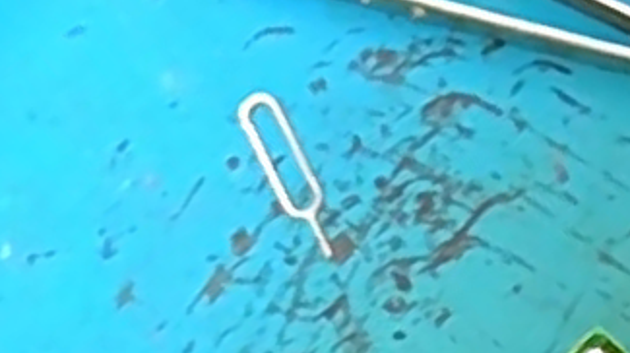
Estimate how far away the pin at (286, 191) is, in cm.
21.7
